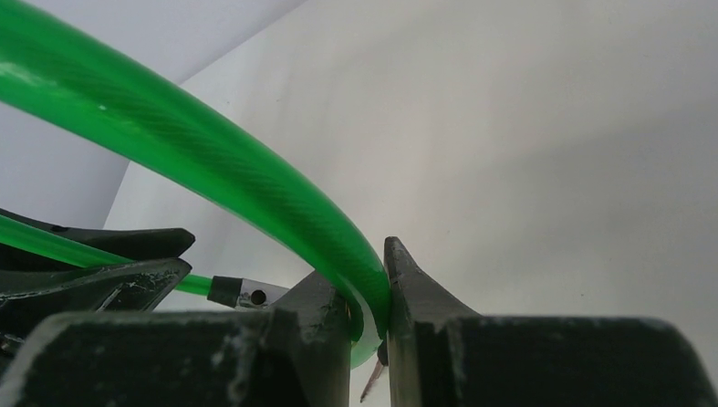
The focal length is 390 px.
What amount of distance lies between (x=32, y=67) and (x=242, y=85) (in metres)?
0.57

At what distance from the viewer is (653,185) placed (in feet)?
0.66

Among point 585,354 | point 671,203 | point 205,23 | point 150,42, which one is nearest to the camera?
point 585,354

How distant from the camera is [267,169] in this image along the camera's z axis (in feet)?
0.21

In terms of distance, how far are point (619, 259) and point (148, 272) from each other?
0.26 m

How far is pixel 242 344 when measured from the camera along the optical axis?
3.5 cm

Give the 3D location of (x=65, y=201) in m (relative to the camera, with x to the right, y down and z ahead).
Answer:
(-0.548, -0.004, 0.742)

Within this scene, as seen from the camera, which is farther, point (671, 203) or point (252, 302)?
point (252, 302)

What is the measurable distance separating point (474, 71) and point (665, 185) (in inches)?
6.46

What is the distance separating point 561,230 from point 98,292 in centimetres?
26.7

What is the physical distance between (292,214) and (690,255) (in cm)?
20.6

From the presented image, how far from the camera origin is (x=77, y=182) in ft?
2.50

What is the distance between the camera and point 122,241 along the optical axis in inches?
10.32

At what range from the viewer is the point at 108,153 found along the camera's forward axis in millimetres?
814

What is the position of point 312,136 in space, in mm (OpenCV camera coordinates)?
(-49, -71, 418)

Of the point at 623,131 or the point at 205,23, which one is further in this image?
the point at 205,23

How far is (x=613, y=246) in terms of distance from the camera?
203 millimetres

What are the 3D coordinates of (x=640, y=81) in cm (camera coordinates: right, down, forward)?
(16.9, -7.3, 22.7)

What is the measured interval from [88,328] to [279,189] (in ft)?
0.11

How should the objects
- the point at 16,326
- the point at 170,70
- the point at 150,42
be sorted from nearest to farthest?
the point at 16,326
the point at 150,42
the point at 170,70

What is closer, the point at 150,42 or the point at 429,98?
the point at 429,98

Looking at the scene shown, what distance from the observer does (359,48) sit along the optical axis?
1.404ft

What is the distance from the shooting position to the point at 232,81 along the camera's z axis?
61.1 centimetres
